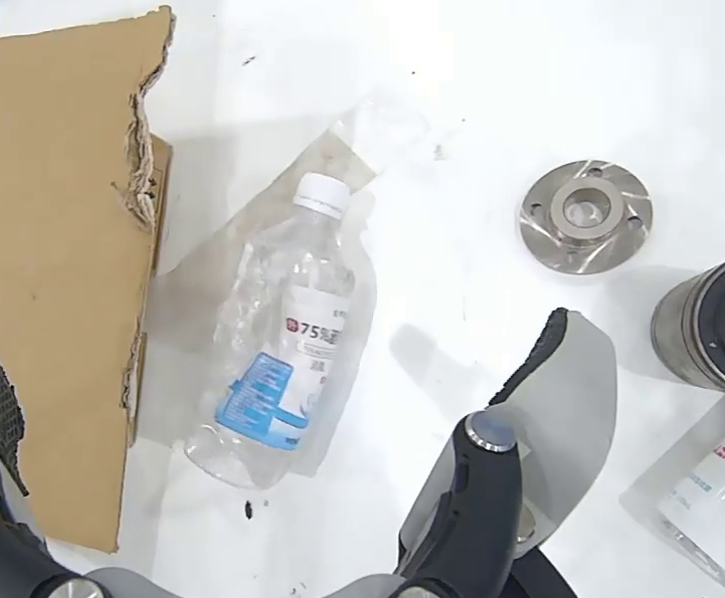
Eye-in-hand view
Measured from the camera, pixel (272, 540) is 30.2cm away.
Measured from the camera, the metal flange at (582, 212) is 25.2cm away.
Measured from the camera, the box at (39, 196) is 19.6cm away.
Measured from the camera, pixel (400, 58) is 30.8cm away.
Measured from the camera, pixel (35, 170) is 19.7cm away.
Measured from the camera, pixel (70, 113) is 19.4cm away.
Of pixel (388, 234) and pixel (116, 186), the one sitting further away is pixel (388, 234).
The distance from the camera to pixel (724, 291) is 18.6cm.
